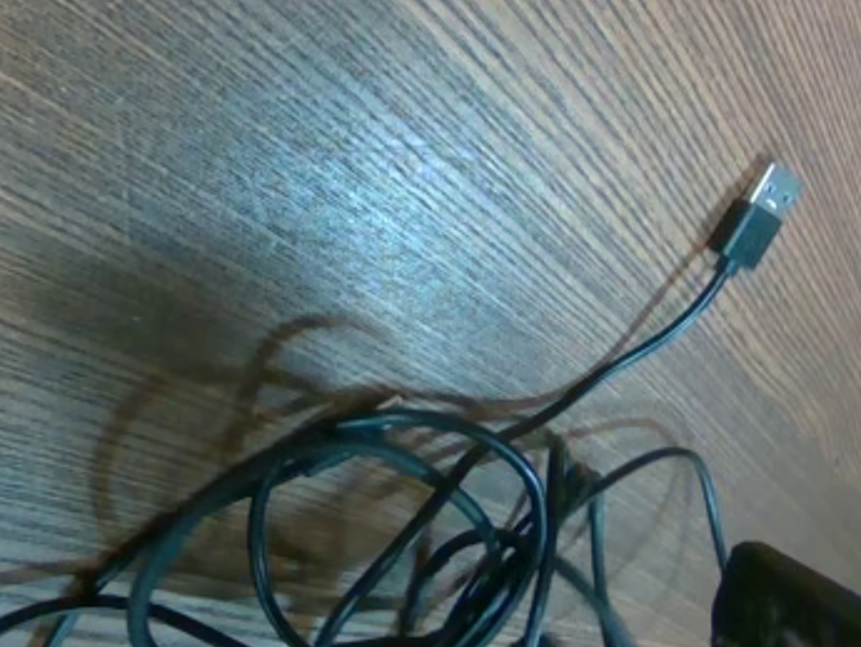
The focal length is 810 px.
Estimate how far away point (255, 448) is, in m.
0.180
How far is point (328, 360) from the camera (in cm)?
17.8
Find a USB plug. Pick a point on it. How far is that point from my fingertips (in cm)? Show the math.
Where the fingertips would meet: pixel (330, 576), depth ≈ 9.5 cm
USB plug: pixel (749, 223), depth ≈ 23.0 cm
Ahead = object depth - fingertip depth = 23.0 - 9.5 = 13.5 cm
Right of the fingertips ≈ 11.8 cm
Down from the fingertips ≈ -5.2 cm
Total distance = √(ahead² + right² + down²) = √(13.5² + 11.8² + (-5.2)²) = 18.7 cm
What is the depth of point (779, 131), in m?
0.221
